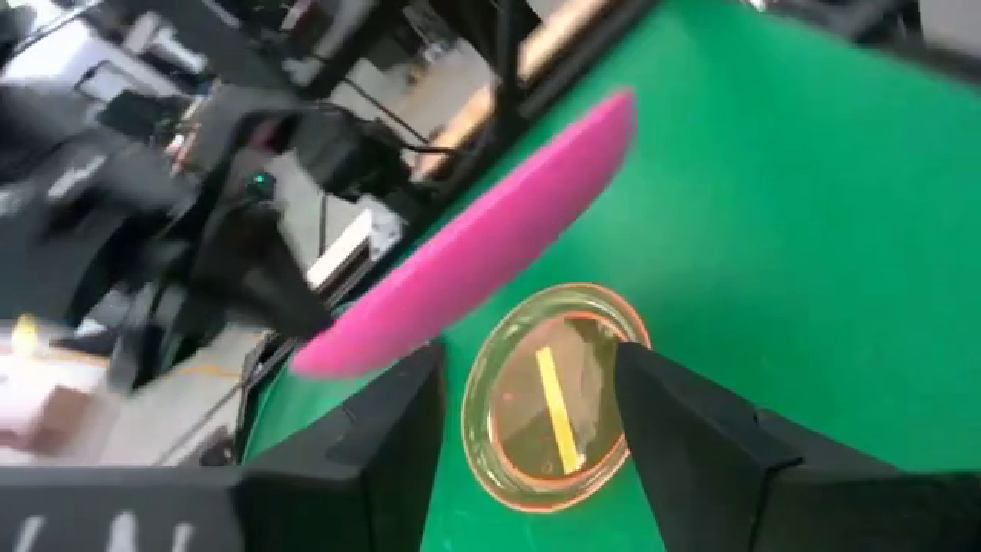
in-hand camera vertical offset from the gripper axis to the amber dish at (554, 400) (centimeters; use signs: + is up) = -13.4
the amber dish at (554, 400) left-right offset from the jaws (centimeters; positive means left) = -2.9
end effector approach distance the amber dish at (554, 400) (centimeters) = 19.0
